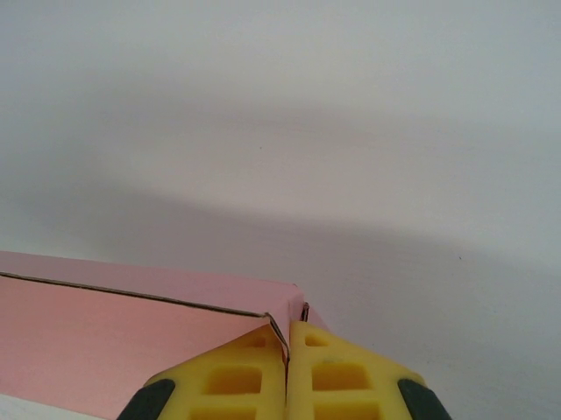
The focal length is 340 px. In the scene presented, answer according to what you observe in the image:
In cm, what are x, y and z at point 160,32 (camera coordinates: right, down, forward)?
(-13.3, -19.4, 37.2)

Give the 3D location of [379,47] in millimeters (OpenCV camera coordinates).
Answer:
(81, -135, 283)

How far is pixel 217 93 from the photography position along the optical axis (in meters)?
0.305

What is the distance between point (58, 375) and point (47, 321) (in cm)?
2.0

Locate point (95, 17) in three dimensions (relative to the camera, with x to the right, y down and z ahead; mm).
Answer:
(-231, -239, 421)

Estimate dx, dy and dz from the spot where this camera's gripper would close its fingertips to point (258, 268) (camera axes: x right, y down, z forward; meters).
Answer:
(-0.016, 0.002, 0.127)

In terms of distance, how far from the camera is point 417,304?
7.40 inches

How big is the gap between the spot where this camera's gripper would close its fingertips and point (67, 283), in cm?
6.8

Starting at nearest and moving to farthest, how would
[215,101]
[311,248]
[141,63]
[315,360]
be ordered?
[315,360]
[311,248]
[215,101]
[141,63]

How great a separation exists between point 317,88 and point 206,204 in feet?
0.425

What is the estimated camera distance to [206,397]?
2.32 inches

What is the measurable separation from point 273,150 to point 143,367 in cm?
18.7

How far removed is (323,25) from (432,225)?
0.214 m

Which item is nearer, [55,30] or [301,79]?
[301,79]

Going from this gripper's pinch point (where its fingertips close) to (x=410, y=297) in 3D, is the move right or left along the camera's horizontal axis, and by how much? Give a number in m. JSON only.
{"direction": "right", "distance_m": 0.071}

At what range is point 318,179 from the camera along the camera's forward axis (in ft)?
0.786

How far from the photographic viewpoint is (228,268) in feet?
0.739

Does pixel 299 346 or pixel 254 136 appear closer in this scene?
pixel 299 346

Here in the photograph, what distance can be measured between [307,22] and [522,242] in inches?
10.22

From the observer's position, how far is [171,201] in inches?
10.30

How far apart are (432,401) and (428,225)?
163 millimetres

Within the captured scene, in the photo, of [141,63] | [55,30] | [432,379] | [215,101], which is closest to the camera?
[432,379]

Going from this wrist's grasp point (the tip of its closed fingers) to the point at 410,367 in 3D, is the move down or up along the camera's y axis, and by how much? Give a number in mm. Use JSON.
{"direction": "down", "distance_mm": 46}

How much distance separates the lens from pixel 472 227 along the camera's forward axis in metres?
0.200

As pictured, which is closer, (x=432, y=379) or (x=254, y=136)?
(x=432, y=379)

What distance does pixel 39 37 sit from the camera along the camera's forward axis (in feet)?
1.424

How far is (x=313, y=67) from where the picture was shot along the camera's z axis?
0.954ft
